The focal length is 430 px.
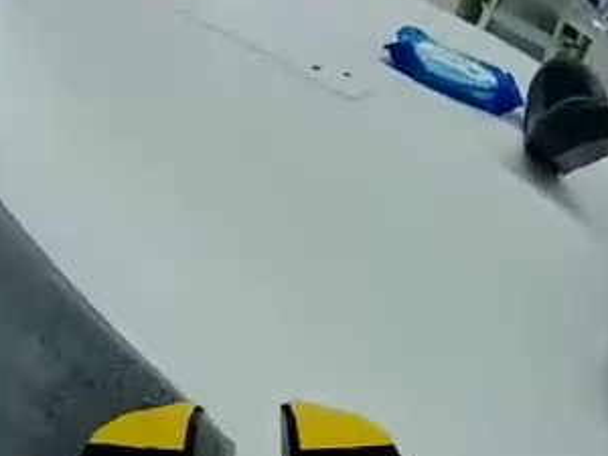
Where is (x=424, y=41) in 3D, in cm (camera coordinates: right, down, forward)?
(16.6, -23.9, 50.9)

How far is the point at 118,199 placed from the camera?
23.7cm

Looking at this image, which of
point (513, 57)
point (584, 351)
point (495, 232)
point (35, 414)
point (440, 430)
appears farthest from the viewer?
point (513, 57)

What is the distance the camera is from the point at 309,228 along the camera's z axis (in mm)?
262

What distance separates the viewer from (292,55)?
17.21 inches

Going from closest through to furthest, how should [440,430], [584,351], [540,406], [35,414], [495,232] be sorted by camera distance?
[35,414] → [440,430] → [540,406] → [584,351] → [495,232]

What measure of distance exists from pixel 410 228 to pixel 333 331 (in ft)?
0.347

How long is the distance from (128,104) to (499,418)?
335mm

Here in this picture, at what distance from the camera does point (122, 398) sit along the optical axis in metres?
0.150

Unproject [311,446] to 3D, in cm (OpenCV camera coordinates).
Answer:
(0.3, 4.8, 8.5)

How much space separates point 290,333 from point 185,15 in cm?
42.4

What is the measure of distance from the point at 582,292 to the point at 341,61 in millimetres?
341

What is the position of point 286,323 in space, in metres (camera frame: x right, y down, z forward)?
(-0.008, 0.048, 0.212)

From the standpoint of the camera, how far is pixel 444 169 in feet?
1.155

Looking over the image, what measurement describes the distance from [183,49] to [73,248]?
0.268m

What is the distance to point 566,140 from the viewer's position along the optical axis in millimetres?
356

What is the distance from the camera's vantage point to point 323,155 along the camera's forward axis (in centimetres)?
31.9

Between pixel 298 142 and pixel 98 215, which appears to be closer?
pixel 98 215

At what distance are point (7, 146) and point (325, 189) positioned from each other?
0.226 m

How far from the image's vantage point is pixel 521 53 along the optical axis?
774mm

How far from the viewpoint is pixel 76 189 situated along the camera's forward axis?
0.233 meters

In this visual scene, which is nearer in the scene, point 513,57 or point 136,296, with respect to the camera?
point 136,296

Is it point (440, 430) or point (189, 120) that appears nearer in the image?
point (440, 430)
